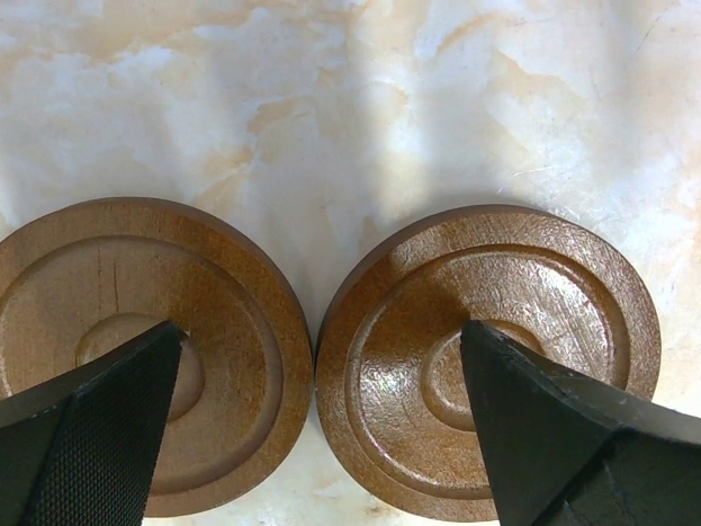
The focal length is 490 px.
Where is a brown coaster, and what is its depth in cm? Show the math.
Pixel: (502, 265)
Edge pixels: (339, 458), (610, 246)
Size in the image = √((610 - 339)² + (458 - 246)²) = 344 px
Real size ≈ 10.7 cm
Depth = focal length · real size / size in the image = 490 · 10.7 / 344 = 15.2 cm
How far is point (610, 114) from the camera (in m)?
0.138
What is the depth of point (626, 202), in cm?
14.6
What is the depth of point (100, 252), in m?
0.140
